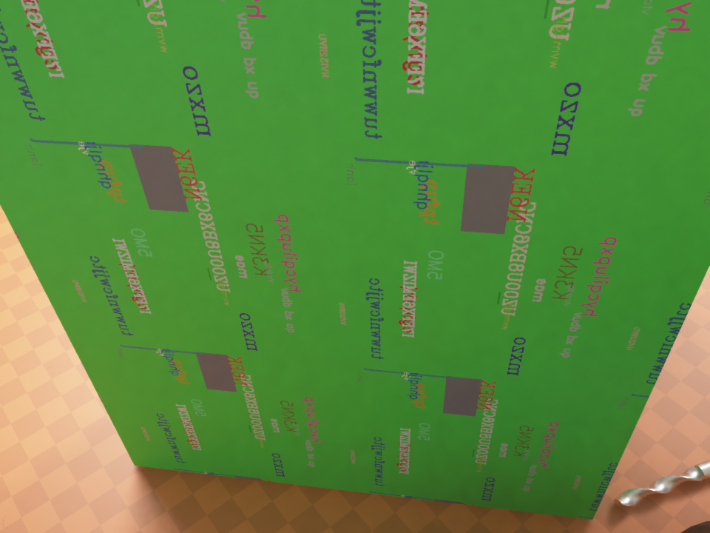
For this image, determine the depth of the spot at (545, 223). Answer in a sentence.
Judging by eye, the spot at (545, 223) is 18.6 centimetres from the camera.

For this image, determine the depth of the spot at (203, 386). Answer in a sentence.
Judging by eye, the spot at (203, 386) is 26.7 centimetres from the camera.

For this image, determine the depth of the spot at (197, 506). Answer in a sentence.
Judging by eye, the spot at (197, 506) is 30.9 centimetres from the camera.

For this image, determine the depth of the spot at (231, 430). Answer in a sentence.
Judging by eye, the spot at (231, 430) is 28.8 centimetres from the camera.

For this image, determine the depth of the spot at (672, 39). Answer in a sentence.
Judging by eye, the spot at (672, 39) is 14.7 centimetres from the camera.

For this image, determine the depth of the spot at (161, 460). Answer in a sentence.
Judging by eye, the spot at (161, 460) is 31.6 centimetres from the camera.

